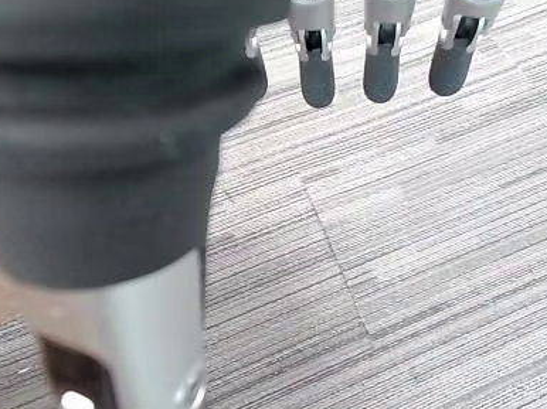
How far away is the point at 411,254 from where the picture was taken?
0.552m

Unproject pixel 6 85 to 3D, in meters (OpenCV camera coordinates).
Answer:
(-0.034, -0.015, 0.060)

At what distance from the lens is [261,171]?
639mm

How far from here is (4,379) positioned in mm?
517

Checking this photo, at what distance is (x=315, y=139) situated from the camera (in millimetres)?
658

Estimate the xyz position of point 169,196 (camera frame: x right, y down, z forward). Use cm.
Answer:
(-1.7, -0.1, 7.5)

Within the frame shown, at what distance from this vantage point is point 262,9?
70 millimetres

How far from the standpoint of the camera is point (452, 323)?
50.3 cm

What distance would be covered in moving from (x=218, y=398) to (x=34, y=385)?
0.208 metres

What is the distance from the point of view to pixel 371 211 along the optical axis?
587 mm

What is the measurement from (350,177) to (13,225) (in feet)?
1.863

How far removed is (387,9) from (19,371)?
557 mm

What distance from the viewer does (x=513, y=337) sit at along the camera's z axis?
48.7 cm

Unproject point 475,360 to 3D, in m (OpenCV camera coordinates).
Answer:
(0.223, 0.173, 0.480)

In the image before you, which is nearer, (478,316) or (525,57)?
(478,316)

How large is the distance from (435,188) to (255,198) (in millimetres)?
245

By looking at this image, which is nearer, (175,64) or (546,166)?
(175,64)

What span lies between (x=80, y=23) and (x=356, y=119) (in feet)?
2.089

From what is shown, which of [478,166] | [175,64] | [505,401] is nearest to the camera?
[175,64]

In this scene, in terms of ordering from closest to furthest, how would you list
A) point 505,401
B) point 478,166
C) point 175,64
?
point 175,64
point 505,401
point 478,166

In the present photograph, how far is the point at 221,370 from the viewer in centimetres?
50.5

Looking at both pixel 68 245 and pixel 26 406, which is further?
pixel 26 406

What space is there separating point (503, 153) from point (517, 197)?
7.1 centimetres
